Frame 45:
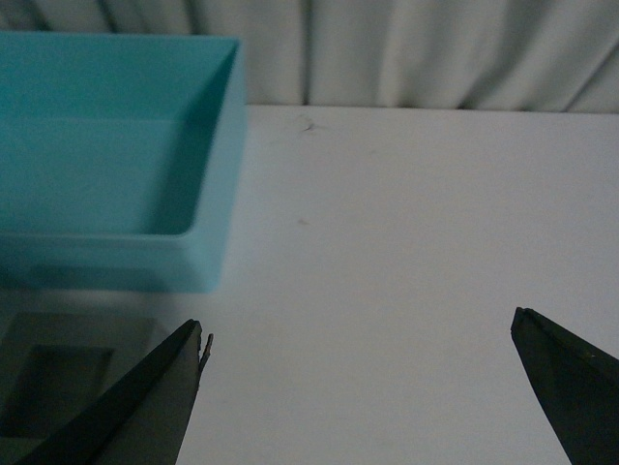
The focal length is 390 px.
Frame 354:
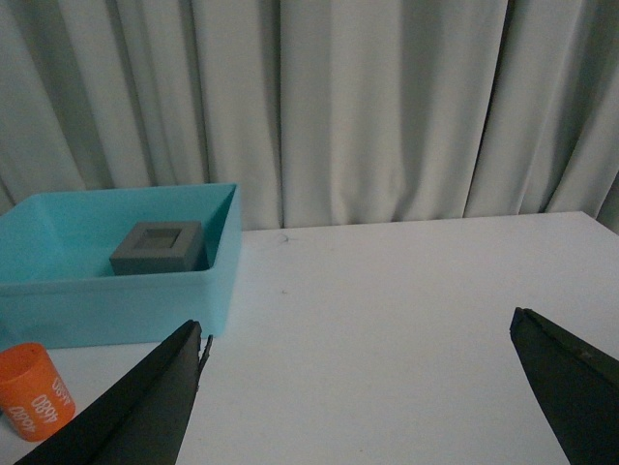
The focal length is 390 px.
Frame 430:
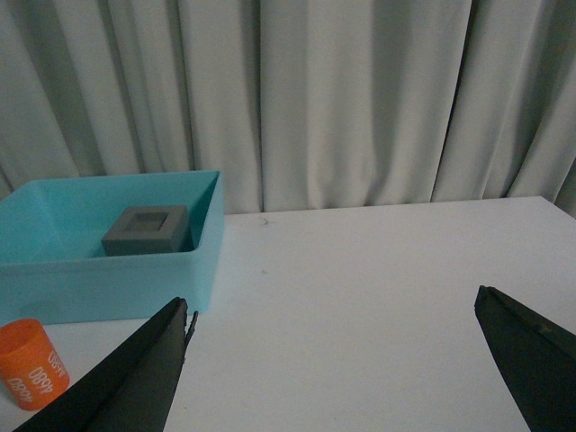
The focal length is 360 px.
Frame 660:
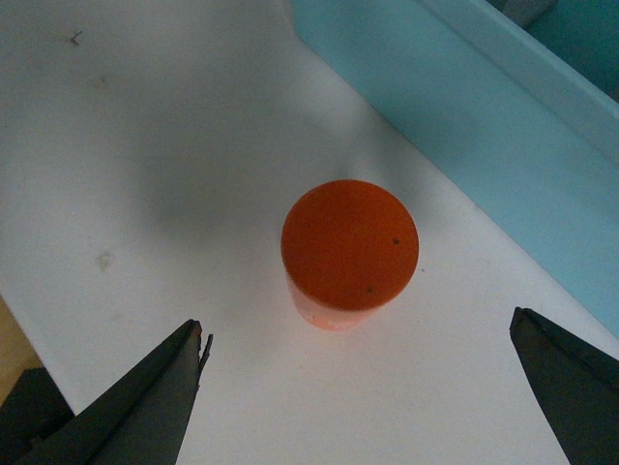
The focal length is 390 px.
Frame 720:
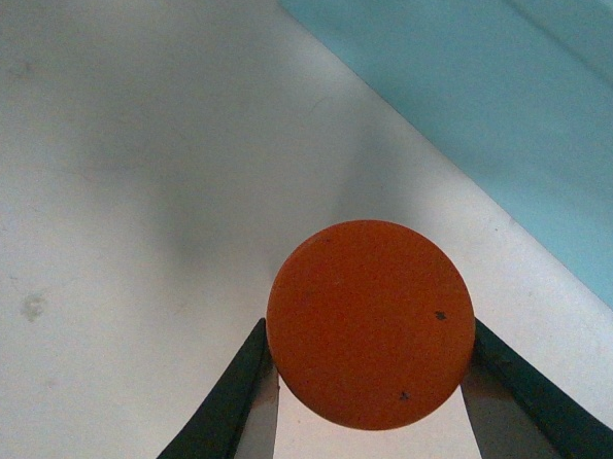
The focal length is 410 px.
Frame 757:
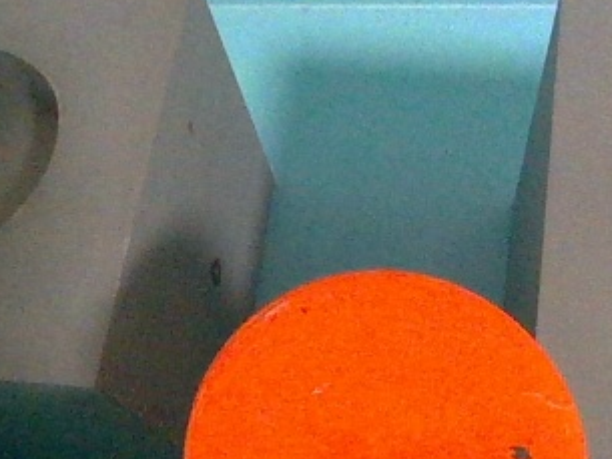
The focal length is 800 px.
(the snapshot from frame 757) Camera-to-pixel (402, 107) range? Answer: 9.9 inches
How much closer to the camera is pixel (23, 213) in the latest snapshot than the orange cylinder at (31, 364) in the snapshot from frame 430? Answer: 7.2 inches
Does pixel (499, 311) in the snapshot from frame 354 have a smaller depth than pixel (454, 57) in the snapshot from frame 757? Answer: no
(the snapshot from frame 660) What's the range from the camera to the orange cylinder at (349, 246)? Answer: 4.9 inches
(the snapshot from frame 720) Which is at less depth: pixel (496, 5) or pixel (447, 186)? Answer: pixel (496, 5)
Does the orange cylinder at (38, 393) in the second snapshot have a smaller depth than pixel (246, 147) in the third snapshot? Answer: yes
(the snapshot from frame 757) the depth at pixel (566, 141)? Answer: 5.4 inches
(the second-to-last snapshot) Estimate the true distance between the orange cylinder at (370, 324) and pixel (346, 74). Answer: 6.2 inches
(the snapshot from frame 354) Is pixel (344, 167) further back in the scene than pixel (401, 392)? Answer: yes
